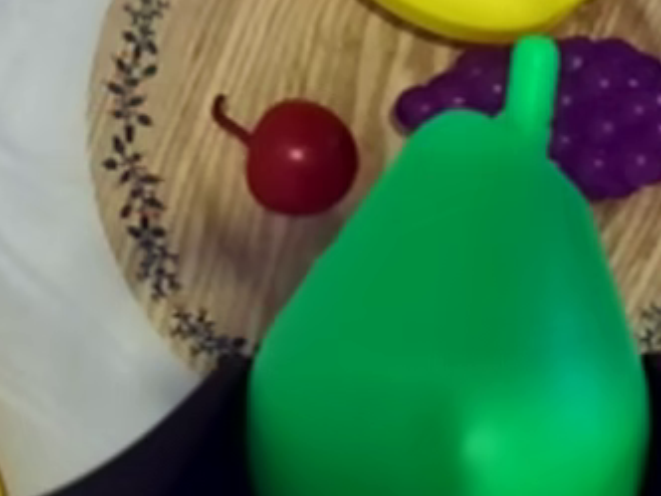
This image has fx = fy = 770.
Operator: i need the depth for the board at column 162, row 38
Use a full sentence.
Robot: Relative to the camera, the board at column 162, row 38 sits at a depth of 0.359 meters.
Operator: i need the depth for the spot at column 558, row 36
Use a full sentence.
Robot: Relative to the camera, the spot at column 558, row 36 sits at a depth of 0.331 meters.
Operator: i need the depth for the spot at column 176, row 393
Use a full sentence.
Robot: Relative to the camera, the spot at column 176, row 393 sits at a depth of 0.396 meters.
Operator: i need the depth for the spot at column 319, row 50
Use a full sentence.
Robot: Relative to the camera, the spot at column 319, row 50 sits at a depth of 0.355 meters.
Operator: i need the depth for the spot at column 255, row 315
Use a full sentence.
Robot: Relative to the camera, the spot at column 255, row 315 sits at a depth of 0.372 meters.
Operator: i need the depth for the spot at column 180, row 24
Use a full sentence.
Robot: Relative to the camera, the spot at column 180, row 24 sits at a depth of 0.357 meters.
